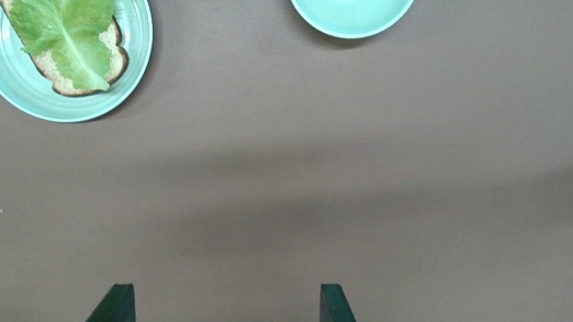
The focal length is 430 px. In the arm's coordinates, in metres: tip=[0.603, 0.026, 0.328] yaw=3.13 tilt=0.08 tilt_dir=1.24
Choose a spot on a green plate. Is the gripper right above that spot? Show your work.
Green plate: pixel (7, 65)
Where the gripper would land: (252, 146)
Gap right in the picture ≈ -0.272 m
Gap up in the picture ≈ 0.100 m
Picture right, in the arm's axes = (cos(yaw), sin(yaw)) = (cos(3.13), sin(3.13)) = (-1.000, 0.012)
Picture up, in the arm's axes = (-sin(yaw), cos(yaw)) = (-0.012, -1.000)
Move = gap right × picture right + gap up × picture up = -0.272 × (-1.000, 0.012) + 0.100 × (-0.012, -1.000) = (0.271, -0.103) m
Goal = tip + move = (0.603, 0.026) + (0.271, -0.103) = (0.874, -0.077) m
Distance to move = √(0.271² + (-0.103)²) = 0.290 m
Lined up (within 0.02 m)? 0.290 ≥ 0.02, so no
